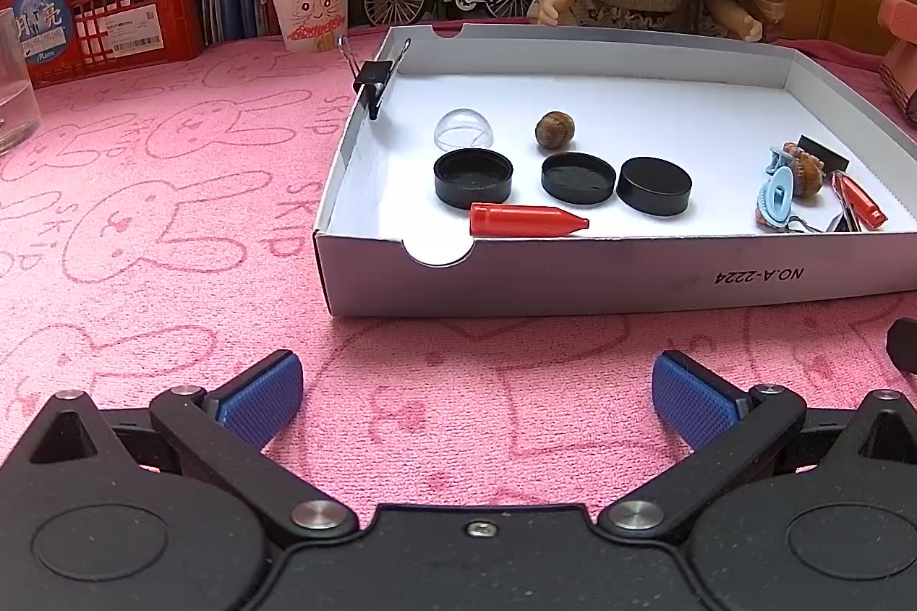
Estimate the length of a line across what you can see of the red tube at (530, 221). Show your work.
Real size: about 4.6 cm
Edges: (469, 219), (588, 223)
Apparent size = sqrt((588 - 469)^2 + (223 - 219)^2) = 119 px
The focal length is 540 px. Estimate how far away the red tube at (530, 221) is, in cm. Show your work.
Depth = focal length * real size / apparent size = 540 * 4.6 / 119 = 20.9 cm
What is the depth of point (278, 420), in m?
0.127
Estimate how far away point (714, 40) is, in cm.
33.7
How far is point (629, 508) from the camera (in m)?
0.061
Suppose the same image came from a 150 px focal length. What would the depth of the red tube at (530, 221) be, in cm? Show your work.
Depth = focal length * real size / apparent size = 150 * 4.6 / 119 = 5.8 cm
